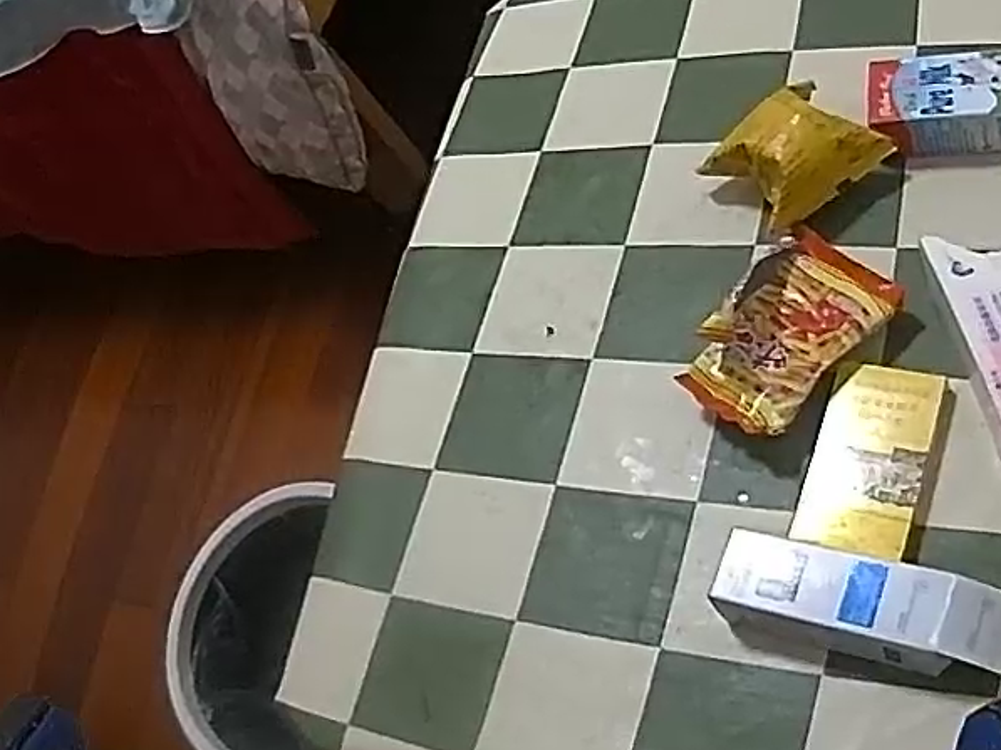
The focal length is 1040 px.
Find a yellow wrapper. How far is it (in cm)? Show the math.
Pixel: (792, 151)
Edge pixels: (751, 108), (837, 196)
Size in pixels = √((837 − 751)² + (196 − 108)²) = 123 px
Physical size ≈ 6.5 cm
Distance = focal length × physical size ÷ size in pixels = 1040 × 6.5 ÷ 123 = 55.0 cm
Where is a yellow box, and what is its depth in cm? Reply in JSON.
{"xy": [871, 465], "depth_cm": 44.8}
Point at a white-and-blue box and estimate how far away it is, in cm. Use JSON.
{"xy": [862, 599], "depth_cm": 40.2}
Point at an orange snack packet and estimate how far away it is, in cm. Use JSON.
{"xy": [783, 336], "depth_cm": 49.2}
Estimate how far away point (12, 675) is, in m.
1.290
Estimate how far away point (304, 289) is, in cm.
135.6
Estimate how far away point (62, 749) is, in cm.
10.1
